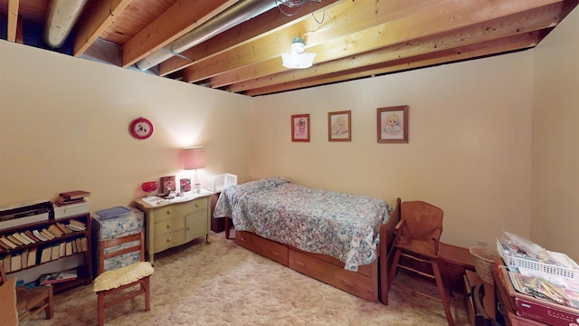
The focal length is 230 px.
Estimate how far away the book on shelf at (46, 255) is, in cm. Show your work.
Opposite edges: (47, 246), (45, 262)
Real size ≈ 15.7 cm
Size in the image = √((47 - 45)² + (262 - 246)²) = 16 px
Depth = focal length · real size / size in the image = 230 · 15.7 / 16 = 225.7 cm
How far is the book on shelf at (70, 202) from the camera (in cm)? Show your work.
Opposite edges: (53, 203), (87, 202)
Real size ≈ 35.8 cm
Size in the image = √((87 - 53)² + (203 - 202)²) = 34 px
Depth = focal length · real size / size in the image = 230 · 35.8 / 34 = 242.2 cm
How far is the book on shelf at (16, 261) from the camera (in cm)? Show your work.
Opposite edges: (15, 253), (15, 270)
Real size ≈ 15.0 cm
Size in the image = 270 - 253 = 17 px
Depth = focal length · real size / size in the image = 230 · 15.0 / 17 = 202.9 cm
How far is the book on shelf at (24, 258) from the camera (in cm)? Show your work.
Opposite edges: (25, 250), (23, 268)
Real size ≈ 16.0 cm
Size in the image = √((25 - 23)² + (268 - 250)²) = 18 px
Depth = focal length · real size / size in the image = 230 · 16.0 / 18 = 204.4 cm
